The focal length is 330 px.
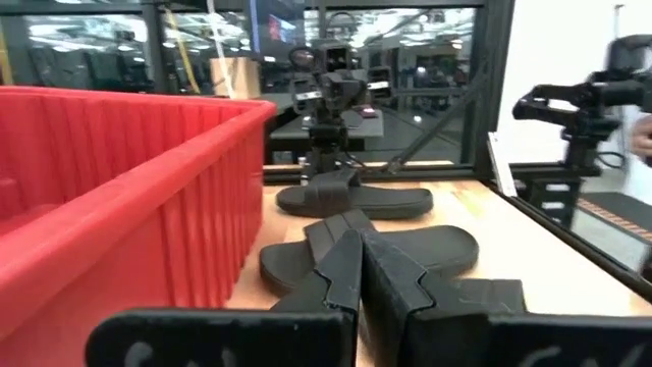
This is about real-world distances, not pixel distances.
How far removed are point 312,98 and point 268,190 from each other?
28.7 centimetres

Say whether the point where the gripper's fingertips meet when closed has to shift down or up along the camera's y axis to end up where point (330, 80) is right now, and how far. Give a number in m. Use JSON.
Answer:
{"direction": "up", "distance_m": 0.197}

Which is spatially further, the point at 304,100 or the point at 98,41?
the point at 98,41

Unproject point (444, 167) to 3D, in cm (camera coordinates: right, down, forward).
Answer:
(30.7, -5.1, 87.4)

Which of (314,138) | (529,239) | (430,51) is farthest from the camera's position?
(430,51)

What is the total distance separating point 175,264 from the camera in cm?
21.8

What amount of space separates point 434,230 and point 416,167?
1.346 ft

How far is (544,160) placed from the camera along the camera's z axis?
928 mm

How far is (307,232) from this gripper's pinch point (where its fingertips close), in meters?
0.331

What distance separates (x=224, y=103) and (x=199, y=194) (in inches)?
14.28

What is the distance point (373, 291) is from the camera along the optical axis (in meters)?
0.082

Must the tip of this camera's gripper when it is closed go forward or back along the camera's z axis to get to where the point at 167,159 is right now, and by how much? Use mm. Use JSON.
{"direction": "forward", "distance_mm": 80}

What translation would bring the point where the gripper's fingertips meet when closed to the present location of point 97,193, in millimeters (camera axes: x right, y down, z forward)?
(-106, -17, 25)

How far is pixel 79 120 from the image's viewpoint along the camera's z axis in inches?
22.51

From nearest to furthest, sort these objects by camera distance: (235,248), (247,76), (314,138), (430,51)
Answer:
(235,248), (314,138), (247,76), (430,51)

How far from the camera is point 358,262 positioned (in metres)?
0.078

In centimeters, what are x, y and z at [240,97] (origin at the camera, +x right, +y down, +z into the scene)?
(-37.8, -38.5, 141.2)

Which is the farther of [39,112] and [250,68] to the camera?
[250,68]

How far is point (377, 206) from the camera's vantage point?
59.0 centimetres

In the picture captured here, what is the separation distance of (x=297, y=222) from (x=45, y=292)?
0.507m

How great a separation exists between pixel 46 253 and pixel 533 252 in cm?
56.3

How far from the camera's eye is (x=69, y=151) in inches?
23.14

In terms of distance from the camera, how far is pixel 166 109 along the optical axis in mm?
568

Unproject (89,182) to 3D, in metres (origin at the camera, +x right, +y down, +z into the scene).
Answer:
(-0.446, -0.008, 0.607)

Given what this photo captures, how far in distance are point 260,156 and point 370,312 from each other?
437mm

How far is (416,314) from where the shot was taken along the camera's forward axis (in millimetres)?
56
